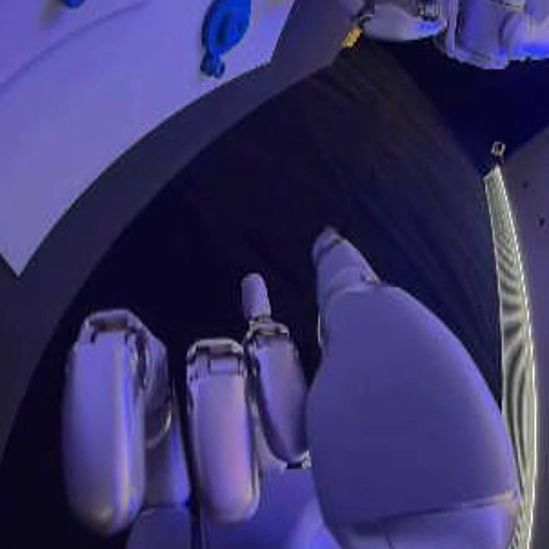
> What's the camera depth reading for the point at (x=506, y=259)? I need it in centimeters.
134.9 centimeters
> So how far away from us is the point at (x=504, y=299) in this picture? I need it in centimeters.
120.8 centimeters
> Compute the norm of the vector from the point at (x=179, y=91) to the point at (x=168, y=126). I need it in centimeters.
4.0 centimeters
